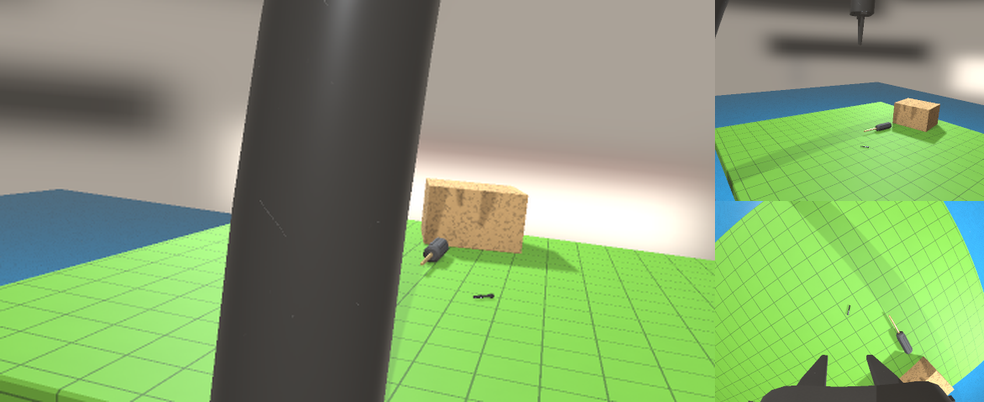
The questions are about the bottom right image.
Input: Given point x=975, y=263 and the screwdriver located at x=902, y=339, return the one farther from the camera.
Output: It's point x=975, y=263.
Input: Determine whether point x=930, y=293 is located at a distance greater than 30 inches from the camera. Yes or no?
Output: No
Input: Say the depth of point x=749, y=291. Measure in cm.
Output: Around 38.3 centimetres.
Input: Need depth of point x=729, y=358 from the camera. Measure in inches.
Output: About 16.3 inches from the camera.
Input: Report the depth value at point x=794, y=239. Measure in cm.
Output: 36.9 centimetres or so.
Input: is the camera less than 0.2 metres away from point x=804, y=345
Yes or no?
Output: No
